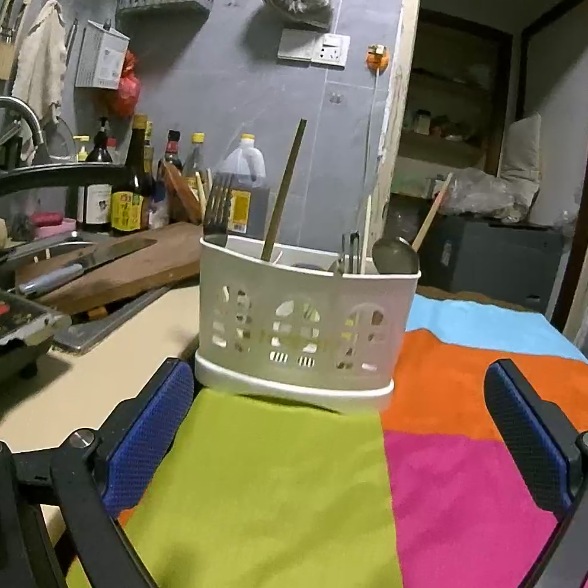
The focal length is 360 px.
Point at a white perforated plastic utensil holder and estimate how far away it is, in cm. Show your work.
Pixel: (285, 331)
Edge pixels: (200, 308), (401, 343)
Span in pixels = √((401 − 200)² + (343 − 308)²) = 204 px
True span ≈ 17.3 cm
Depth = focal length × true span / span in pixels = 360 × 17.3 / 204 = 30.5 cm
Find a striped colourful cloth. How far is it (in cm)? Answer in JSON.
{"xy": [278, 515], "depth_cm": 17.4}
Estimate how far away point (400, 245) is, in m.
0.288
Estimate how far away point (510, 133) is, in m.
1.757
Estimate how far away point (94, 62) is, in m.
0.605
